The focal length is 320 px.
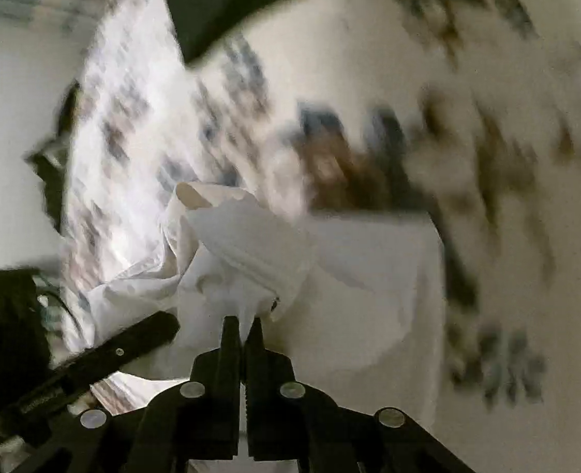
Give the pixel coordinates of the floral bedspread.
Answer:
[553,212]

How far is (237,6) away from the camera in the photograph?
29.0 centimetres

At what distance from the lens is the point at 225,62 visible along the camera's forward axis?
33.3cm

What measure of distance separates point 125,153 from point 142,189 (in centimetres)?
11.3

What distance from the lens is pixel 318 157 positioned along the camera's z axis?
25.4 centimetres

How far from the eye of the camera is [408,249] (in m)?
0.20

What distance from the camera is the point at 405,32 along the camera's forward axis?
207 millimetres

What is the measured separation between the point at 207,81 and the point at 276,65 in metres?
0.11

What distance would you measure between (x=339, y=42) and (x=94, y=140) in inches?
24.66

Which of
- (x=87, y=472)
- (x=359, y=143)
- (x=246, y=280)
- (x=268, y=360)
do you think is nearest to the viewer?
(x=87, y=472)

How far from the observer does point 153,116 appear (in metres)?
0.43

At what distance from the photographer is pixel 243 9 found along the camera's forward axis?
0.962 ft

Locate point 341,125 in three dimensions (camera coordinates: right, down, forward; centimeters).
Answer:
(4.3, -8.9, 24.4)

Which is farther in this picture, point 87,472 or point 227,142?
point 227,142

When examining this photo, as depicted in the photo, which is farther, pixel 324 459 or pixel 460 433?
pixel 460 433

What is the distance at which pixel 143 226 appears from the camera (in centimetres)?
41.8

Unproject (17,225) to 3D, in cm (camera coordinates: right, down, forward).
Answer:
(-162.6, -7.9, 138.0)

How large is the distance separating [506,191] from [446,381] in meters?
0.12
